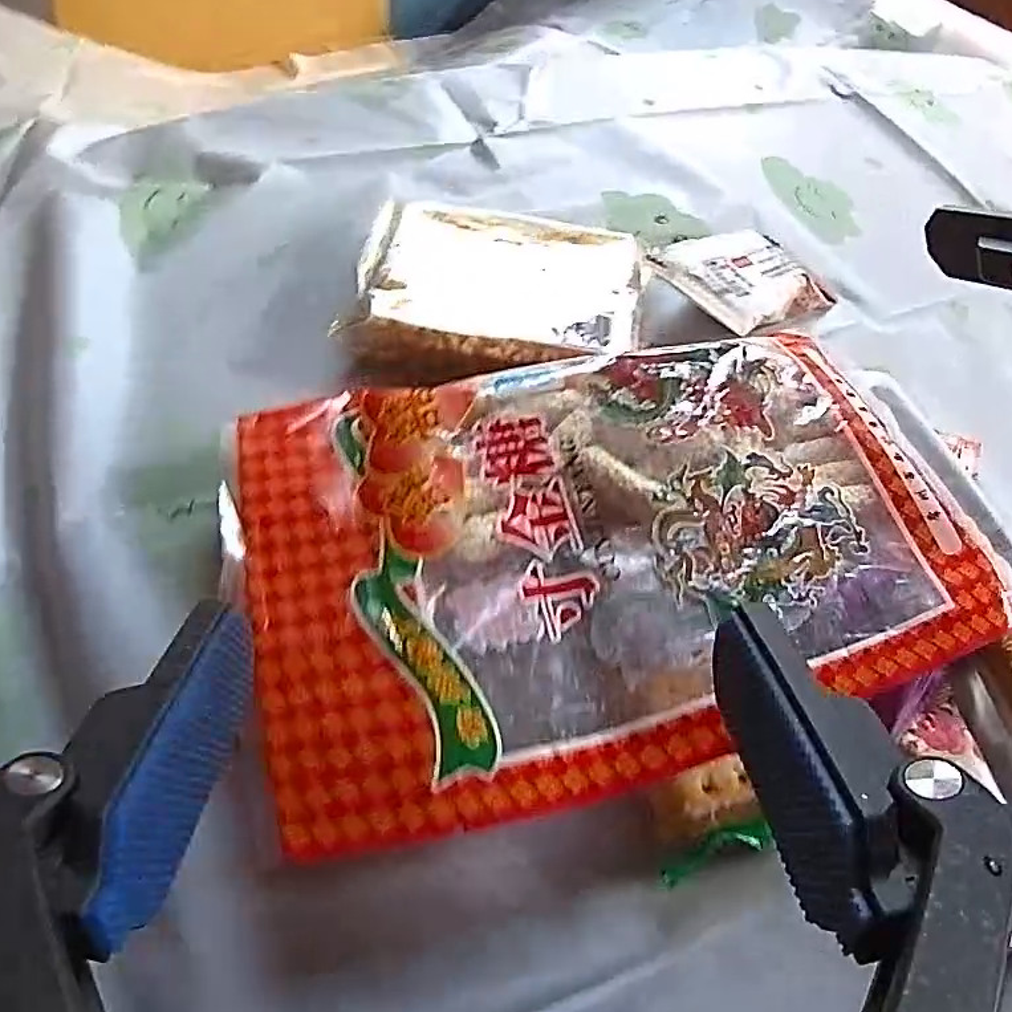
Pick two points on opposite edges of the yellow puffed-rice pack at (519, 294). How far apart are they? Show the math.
Real span ~ 10.0 cm
Edge pixels: (360, 294), (639, 294)
Span in pixels = 639 - 360 = 279 px
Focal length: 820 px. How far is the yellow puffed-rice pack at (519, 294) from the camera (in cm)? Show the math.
Depth = focal length * real span / span in pixels = 820 * 10.0 / 279 = 29.4 cm
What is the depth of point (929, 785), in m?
0.067
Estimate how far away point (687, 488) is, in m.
0.218
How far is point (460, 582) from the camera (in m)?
0.199
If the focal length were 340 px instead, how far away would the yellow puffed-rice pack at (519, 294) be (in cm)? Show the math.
Depth = focal length * real span / span in pixels = 340 * 10.0 / 279 = 12.2 cm
